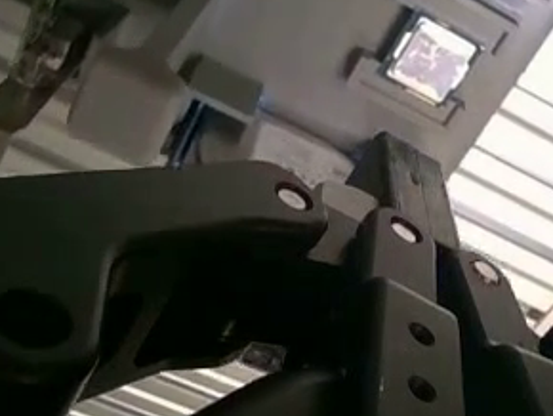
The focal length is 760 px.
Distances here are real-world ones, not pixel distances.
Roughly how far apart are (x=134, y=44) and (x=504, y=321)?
29.3 cm

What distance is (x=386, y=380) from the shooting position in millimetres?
79

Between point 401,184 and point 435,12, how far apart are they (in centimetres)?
21.5

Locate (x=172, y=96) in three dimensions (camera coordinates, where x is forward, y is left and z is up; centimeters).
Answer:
(23.3, 3.1, 3.4)

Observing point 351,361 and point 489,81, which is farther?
point 489,81

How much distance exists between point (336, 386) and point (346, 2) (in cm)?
28.2

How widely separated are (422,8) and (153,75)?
0.491ft

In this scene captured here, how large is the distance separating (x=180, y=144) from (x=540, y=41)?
173 mm

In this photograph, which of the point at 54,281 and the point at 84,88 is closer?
the point at 54,281

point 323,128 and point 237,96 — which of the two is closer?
point 237,96

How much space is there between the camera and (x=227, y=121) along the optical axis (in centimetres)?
34.8

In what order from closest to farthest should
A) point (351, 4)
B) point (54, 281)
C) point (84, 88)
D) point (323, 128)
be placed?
point (54, 281), point (84, 88), point (351, 4), point (323, 128)

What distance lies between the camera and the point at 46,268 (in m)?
0.079

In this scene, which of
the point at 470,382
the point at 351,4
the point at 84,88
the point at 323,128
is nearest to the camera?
the point at 470,382

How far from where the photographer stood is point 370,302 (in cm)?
9.3

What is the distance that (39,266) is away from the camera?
7.9cm

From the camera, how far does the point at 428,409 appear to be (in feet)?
0.254

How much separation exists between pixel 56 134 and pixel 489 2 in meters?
0.230

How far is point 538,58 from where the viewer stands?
13.87 inches

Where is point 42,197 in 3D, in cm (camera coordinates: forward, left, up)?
(8.9, 2.6, 0.1)

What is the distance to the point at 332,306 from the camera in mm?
107

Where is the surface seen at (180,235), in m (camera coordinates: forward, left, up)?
(0.094, 0.011, -0.003)

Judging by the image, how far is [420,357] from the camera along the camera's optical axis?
85 mm
